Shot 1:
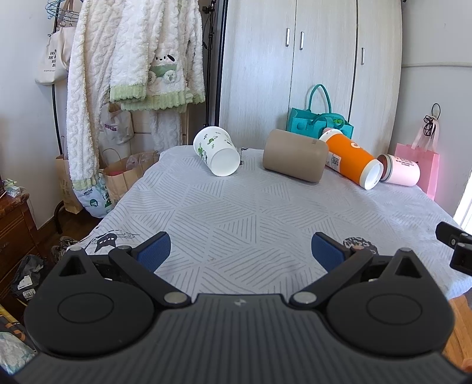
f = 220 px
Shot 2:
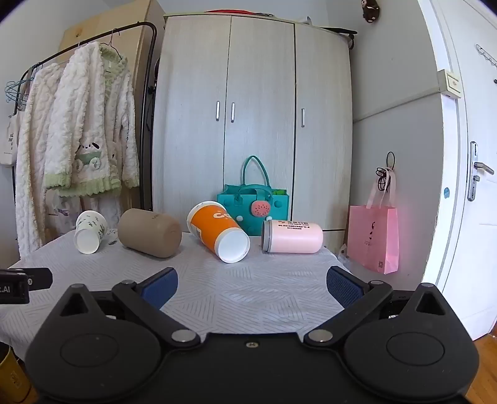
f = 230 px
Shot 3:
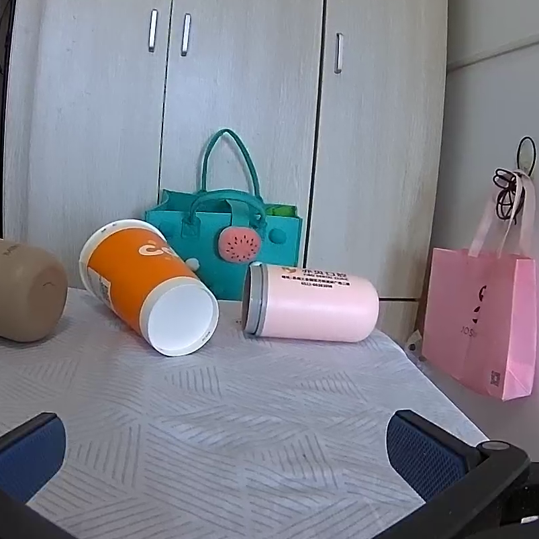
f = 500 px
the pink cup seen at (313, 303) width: 6 centimeters
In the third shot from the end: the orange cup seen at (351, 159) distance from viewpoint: 38 centimeters
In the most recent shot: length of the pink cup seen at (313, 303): 12 centimeters
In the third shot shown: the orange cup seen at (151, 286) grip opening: 7 centimeters
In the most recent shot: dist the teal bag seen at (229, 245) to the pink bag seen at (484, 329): 52 centimeters
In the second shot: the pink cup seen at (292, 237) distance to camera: 42 centimeters
